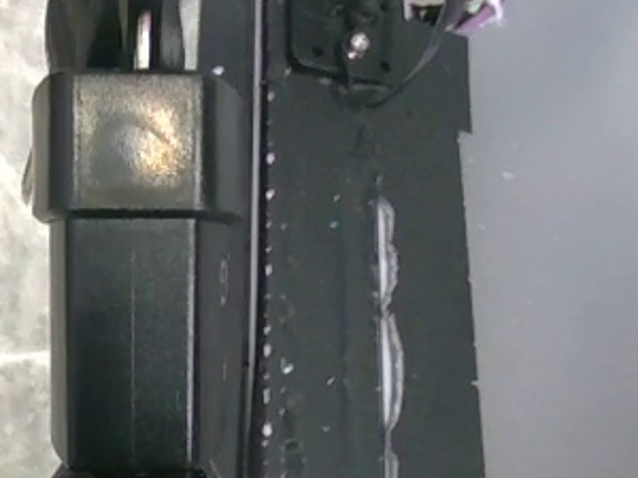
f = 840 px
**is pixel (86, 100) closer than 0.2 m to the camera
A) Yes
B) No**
A

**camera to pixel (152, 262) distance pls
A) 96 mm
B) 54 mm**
A

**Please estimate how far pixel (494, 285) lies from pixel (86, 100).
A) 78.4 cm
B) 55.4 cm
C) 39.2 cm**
C

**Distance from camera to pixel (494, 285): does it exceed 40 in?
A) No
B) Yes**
A

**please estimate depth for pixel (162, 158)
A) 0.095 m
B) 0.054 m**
A

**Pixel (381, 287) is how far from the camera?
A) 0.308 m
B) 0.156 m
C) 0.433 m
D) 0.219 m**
C

